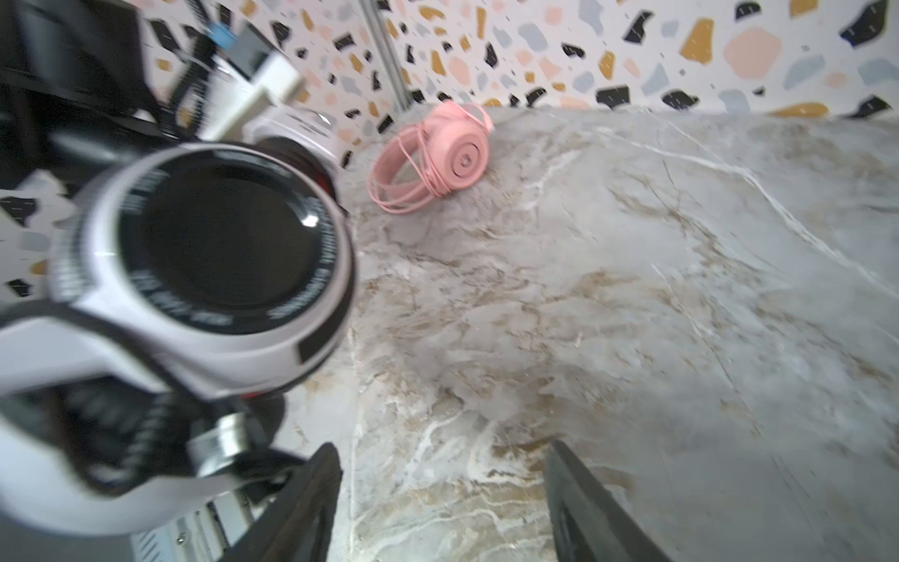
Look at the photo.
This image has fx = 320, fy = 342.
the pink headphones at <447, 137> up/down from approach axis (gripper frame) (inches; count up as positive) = 2.0
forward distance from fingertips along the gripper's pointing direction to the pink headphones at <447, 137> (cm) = 44.6
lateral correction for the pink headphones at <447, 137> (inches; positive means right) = 0.5
